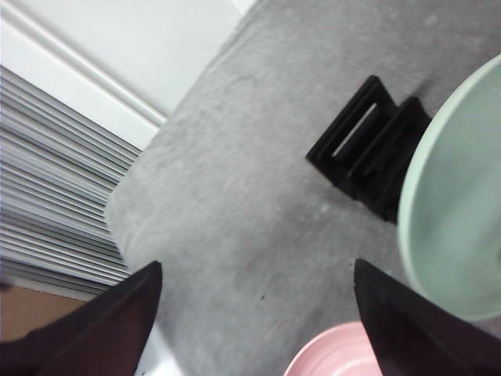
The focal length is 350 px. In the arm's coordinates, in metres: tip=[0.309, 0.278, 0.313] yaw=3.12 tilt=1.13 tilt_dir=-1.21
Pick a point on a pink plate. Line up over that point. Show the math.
Pink plate: pixel (340, 352)
Where the gripper would land: (453, 374)
Offset right in the picture ≈ -0.093 m
Offset up in the picture ≈ 0.024 m
Picture right, in the arm's axes = (cos(yaw), sin(yaw)) = (cos(3.12), sin(3.12)) = (-1.000, 0.022)
Picture up, in the arm's axes = (-sin(yaw), cos(yaw)) = (-0.022, -1.000)
Move = offset right × picture right + offset up × picture up = -0.093 × (-1.000, 0.022) + 0.024 × (-0.022, -1.000) = (0.092, -0.026) m
Target = tip + move = (0.309, 0.278) + (0.092, -0.026) = (0.401, 0.252) m
Distance to move = √(0.092² + (-0.026)²) = 0.096 m
Lined up before moving (within 0.02 m)? 0.096 ≥ 0.02, so no
